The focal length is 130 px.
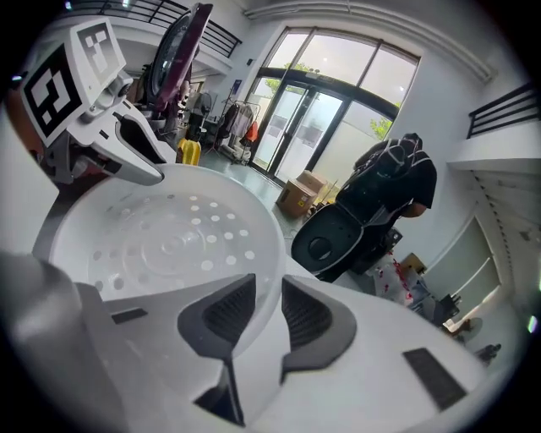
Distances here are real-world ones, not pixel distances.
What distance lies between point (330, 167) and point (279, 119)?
1.639 m

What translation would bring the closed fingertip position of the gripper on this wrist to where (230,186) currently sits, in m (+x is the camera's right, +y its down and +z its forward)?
(-0.053, -0.093, 0.071)

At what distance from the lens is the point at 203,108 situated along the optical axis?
2760mm

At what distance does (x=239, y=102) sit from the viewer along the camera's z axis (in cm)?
272.2

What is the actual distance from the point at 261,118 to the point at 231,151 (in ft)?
3.818

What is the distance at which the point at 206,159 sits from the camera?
2588mm

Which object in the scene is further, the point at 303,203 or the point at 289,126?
the point at 289,126

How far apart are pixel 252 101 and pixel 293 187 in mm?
2863

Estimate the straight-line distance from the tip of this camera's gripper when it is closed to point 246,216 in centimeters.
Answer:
8.1

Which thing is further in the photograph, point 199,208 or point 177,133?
point 177,133

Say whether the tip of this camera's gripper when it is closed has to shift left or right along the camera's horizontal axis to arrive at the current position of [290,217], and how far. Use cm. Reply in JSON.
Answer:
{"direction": "right", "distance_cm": 30.8}

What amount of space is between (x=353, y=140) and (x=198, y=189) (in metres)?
2.828

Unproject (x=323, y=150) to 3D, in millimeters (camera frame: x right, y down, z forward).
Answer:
(1048, -1298, 2333)

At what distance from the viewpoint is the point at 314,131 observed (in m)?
2.330

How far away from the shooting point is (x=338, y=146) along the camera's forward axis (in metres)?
2.178

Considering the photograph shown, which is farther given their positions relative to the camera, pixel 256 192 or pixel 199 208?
pixel 256 192

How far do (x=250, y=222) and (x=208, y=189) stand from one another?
87 mm

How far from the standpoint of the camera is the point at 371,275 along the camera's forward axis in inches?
68.24

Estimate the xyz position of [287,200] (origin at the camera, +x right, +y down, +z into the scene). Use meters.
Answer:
(0.267, -0.231, 2.087)

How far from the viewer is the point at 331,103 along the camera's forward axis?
1.971 metres

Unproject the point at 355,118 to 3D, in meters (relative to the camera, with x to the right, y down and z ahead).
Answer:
(1.610, -1.831, 1.851)

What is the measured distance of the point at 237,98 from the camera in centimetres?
264.5

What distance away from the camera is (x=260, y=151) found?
310.6cm

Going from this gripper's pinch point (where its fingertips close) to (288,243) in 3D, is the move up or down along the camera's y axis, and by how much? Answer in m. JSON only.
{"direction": "down", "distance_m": 0.309}

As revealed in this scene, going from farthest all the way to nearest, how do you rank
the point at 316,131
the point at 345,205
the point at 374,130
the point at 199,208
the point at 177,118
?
the point at 316,131
the point at 374,130
the point at 177,118
the point at 345,205
the point at 199,208

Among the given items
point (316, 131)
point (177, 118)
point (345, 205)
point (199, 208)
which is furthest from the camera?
point (316, 131)

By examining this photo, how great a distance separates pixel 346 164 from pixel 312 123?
43.84 inches
